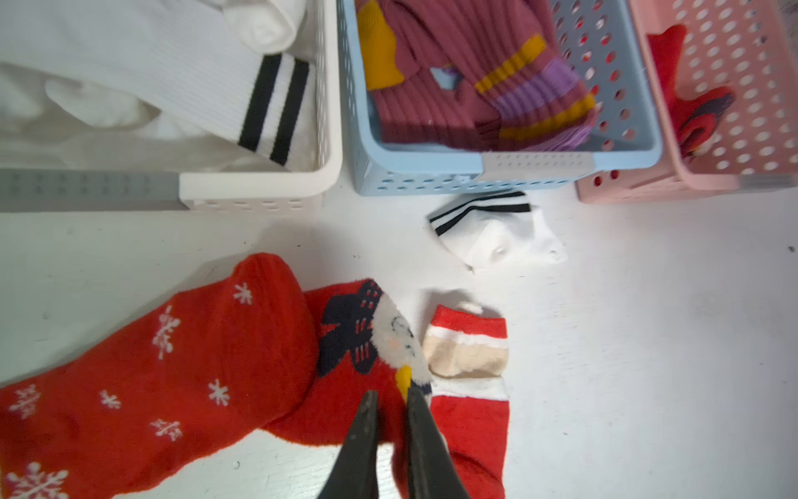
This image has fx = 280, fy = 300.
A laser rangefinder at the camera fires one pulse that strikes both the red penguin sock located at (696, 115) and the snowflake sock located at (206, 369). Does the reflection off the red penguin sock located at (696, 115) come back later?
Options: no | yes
yes

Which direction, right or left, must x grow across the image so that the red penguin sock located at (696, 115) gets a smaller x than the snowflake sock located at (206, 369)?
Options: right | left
left

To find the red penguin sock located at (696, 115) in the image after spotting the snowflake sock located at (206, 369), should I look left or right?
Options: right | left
right

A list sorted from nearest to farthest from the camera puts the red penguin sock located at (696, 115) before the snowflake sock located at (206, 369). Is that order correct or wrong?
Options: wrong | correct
wrong

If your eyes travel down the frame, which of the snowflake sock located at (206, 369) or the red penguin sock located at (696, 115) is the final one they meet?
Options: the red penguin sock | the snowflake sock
the snowflake sock

